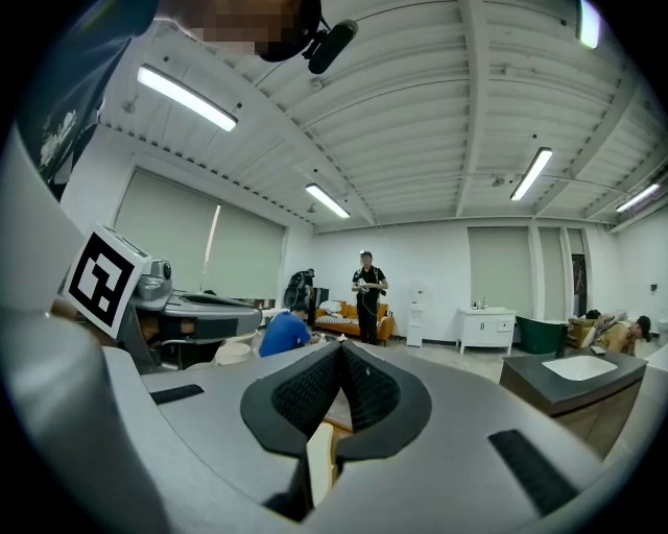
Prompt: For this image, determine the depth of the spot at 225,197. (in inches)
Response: I'd estimate 98.9 inches.

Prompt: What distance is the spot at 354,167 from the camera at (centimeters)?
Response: 211.1 centimeters from the camera.

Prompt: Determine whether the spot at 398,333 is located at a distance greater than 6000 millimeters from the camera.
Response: no

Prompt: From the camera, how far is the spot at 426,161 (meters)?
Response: 1.773 meters from the camera.

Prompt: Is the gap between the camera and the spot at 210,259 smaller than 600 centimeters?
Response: yes

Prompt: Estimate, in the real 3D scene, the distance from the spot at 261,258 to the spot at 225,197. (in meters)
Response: Close to 1.518 meters.

